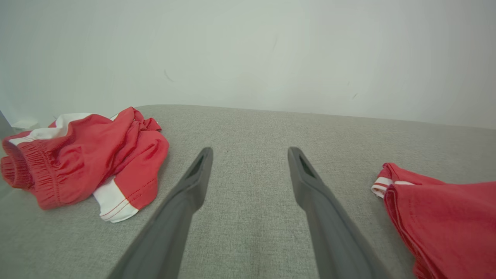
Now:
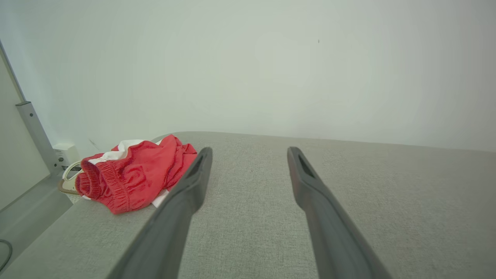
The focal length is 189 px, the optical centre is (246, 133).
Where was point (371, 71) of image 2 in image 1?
[372, 35]
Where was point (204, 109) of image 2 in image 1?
[180, 78]
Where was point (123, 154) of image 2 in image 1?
[60, 132]
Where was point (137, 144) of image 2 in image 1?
[82, 118]
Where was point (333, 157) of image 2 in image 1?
[326, 134]
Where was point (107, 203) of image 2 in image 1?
[38, 194]
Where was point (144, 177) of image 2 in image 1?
[82, 161]
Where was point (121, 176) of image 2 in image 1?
[54, 161]
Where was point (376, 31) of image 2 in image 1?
out of view
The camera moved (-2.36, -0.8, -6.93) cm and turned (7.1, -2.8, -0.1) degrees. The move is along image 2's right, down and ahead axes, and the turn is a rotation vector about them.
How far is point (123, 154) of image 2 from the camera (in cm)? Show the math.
Same point in image 1: (60, 132)
Lens distortion: too large to triangulate
Depth by eye: about 31.9 cm
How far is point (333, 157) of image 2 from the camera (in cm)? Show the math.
Same point in image 1: (326, 134)
Lens distortion: small
With the camera's turn undone = (326, 134) rotated by (-7.1, 2.8, 0.1) degrees = (338, 158)
Parallax in x = 338 - 333 = 5 px, too small to triangulate
Depth by eye: about 38.5 cm
